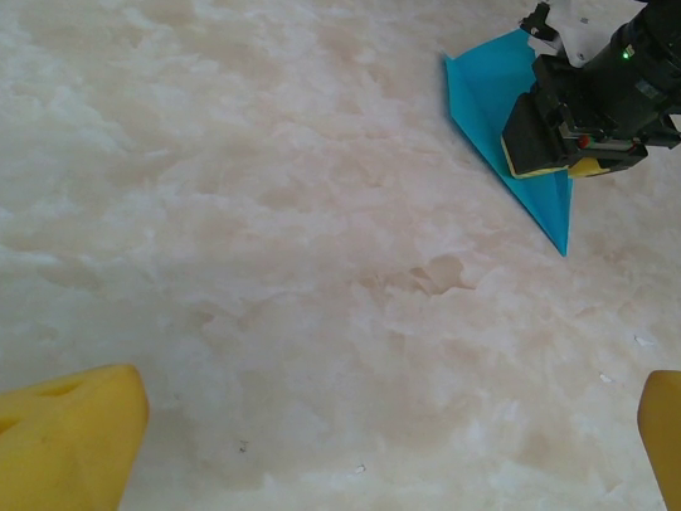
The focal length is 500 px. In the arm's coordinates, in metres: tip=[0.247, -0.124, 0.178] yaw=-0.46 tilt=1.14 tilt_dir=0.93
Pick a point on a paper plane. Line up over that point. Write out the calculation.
Paper plane: pixel (478, 110)
Spot straight below the gripper: (248, 501)
Offset right in the image ≈ 0.138 m
Offset up in the image ≈ 0.296 m
Image right, in the arm's axes = (cos(yaw), sin(yaw)) = (cos(-0.46), sin(-0.46)) = (0.896, -0.444)
Image up, in the arm's axes = (-sin(yaw), cos(yaw)) = (0.444, 0.896)
Move = offset right × image right + offset up × image up = 0.138 × (0.896, -0.444) + 0.296 × (0.444, 0.896) = (0.255, 0.204) m
New position = tip + move = (0.247, -0.124) + (0.255, 0.204) = (0.502, 0.080) m
Length of the move = √(0.255² + 0.204²) = 0.327 m
Lined up already (within 0.02 m)? 0.327 ≥ 0.02, so no
